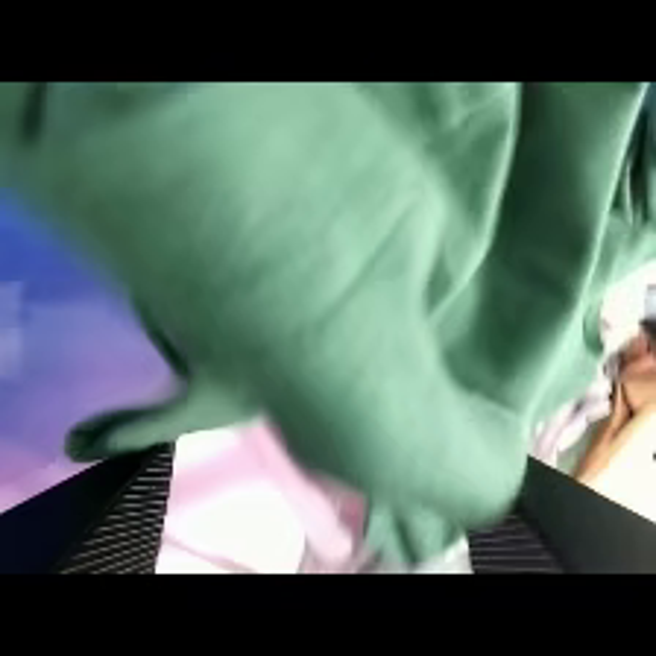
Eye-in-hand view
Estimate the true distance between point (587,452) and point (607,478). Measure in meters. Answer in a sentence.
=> From point (587,452) to point (607,478) it is 0.049m.
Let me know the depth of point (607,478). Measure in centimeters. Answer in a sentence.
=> From the lens, point (607,478) is about 86.2cm away.
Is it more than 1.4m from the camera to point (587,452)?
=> no
